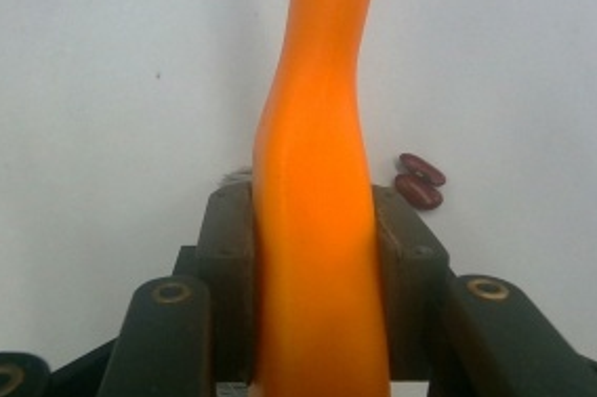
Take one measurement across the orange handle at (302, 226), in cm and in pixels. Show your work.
Real span ≈ 2.1 cm
Edge pixels: (257, 226), (373, 226)
Apparent span = 373 - 257 = 116 px
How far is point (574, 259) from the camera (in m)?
0.144
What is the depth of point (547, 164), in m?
0.155
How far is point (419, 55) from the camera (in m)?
0.171
